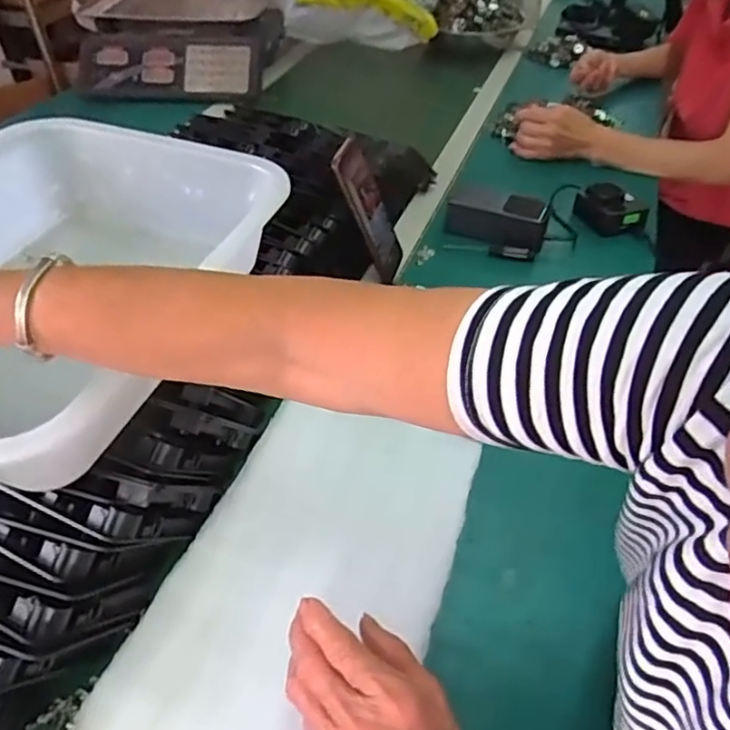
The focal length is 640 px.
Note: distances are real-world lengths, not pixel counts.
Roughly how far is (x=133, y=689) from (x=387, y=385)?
0.294 m

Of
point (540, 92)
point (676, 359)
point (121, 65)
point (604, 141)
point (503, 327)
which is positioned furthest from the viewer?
point (540, 92)

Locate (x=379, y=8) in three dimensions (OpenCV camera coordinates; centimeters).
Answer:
(2.9, -70.5, 124.2)

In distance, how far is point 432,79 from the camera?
4.718ft

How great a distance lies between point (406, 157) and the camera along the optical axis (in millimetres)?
884

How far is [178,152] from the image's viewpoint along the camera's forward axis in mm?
613

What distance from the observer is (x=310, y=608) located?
380 millimetres

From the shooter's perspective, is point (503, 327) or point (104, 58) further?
point (104, 58)

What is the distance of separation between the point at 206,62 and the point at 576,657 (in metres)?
1.119

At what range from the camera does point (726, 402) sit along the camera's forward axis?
8.07 inches

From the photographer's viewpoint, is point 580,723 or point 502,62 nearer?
point 580,723

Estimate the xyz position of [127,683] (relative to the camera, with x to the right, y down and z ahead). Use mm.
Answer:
(-159, 213, 438)

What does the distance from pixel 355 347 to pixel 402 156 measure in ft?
2.095

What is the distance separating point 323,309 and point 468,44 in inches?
50.68

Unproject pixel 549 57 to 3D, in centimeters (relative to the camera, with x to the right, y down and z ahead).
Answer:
(42.4, -70.5, 142.9)

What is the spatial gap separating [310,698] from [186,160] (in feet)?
1.584

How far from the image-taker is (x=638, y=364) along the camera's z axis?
226 millimetres

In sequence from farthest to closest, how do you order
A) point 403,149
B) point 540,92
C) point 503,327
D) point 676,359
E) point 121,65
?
point 540,92 > point 121,65 > point 403,149 > point 503,327 > point 676,359

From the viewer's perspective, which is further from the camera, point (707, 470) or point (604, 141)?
point (604, 141)

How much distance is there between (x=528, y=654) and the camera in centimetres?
44.9

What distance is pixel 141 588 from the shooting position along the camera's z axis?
0.475 m

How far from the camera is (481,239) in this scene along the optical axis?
84.2cm

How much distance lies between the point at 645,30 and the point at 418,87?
66.7 cm
